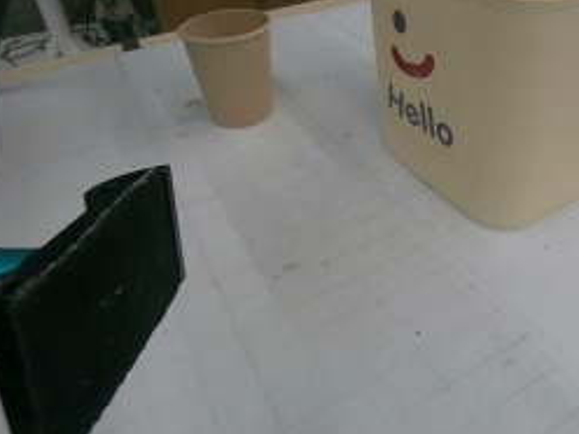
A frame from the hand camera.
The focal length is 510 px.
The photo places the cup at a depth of thirty-eight centimetres.
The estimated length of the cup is ten centimetres.
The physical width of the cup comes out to six centimetres.
